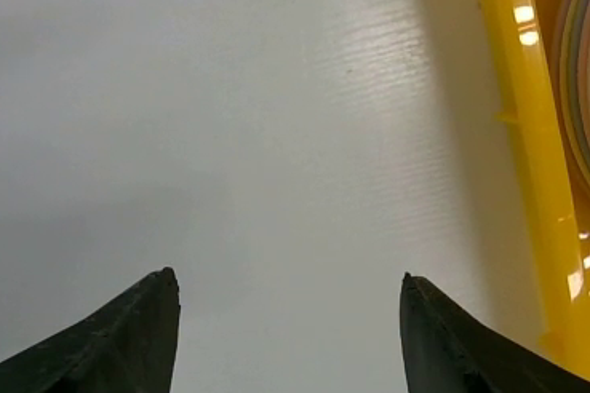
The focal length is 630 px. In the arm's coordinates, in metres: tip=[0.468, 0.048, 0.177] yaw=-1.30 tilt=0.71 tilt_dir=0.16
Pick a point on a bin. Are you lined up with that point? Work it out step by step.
Bin: at (507, 68)
Spot straight below the gripper: (275, 194)
Gap right in the image ≈ 0.096 m
Gap up in the image ≈ 0.058 m
Image right, in the arm's axes = (cos(yaw), sin(yaw)) = (cos(-1.30), sin(-1.30)) = (0.267, -0.964)
Image up, in the arm's axes = (-sin(yaw), cos(yaw)) = (0.964, 0.267)
Move = gap right * image right + gap up * image up = 0.096 * (0.267, -0.964) + 0.058 * (0.964, 0.267) = (0.082, -0.077) m
New position = tip + move = (0.468, 0.048) + (0.082, -0.077) = (0.550, -0.029) m
Distance to move = sqrt(0.082^2 + (-0.077)^2) = 0.112 m
Lined up (within 0.02 m)? 0.112 >= 0.02, so no
